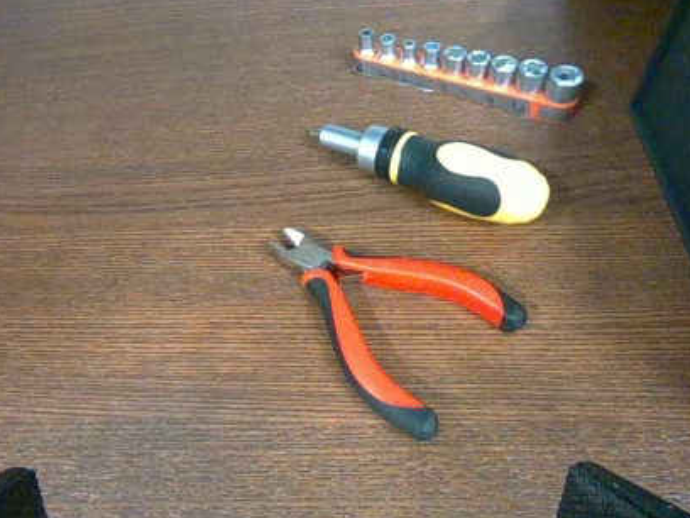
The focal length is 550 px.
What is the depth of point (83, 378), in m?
0.23
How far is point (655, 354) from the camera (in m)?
0.21
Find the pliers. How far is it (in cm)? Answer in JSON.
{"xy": [437, 280], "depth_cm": 22.1}
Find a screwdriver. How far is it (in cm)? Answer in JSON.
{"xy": [482, 183], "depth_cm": 22.5}
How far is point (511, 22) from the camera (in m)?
0.32
